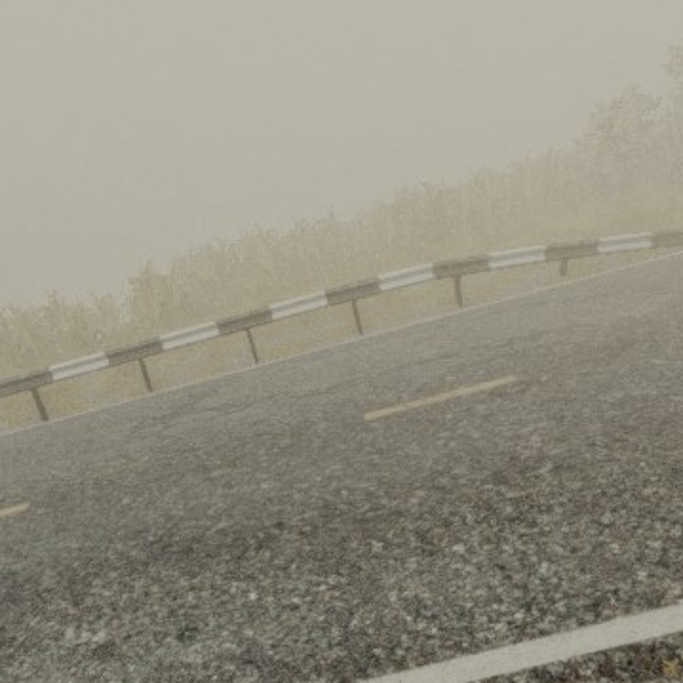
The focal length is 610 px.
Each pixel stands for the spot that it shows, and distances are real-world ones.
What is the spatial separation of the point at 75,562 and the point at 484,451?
3962mm

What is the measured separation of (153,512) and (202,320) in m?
9.48

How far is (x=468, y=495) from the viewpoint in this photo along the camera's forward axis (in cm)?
520

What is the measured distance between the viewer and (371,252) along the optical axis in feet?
60.6

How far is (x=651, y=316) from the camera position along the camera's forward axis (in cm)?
813

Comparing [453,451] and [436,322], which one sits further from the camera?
[436,322]

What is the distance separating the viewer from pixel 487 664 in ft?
11.9

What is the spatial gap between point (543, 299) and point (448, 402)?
395 cm

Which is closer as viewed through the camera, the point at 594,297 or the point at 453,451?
the point at 453,451

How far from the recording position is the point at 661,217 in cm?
1422

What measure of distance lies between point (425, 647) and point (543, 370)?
13.7ft

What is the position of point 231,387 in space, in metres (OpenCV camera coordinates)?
(-1.77, 0.74, 9.46)

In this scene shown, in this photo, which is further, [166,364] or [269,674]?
[166,364]

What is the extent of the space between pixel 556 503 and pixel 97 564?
3.98 metres

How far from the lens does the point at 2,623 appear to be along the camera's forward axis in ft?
15.6

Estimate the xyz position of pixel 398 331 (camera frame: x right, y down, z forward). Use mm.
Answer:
(899, -135, 10360)

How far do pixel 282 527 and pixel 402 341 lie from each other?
492 centimetres

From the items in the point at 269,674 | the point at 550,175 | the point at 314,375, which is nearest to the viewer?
the point at 269,674

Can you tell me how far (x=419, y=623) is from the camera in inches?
158

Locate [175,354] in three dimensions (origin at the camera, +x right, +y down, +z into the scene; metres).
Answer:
(-3.61, 0.30, 12.80)

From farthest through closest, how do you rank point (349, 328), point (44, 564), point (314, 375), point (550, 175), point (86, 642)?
point (550, 175) → point (349, 328) → point (314, 375) → point (44, 564) → point (86, 642)
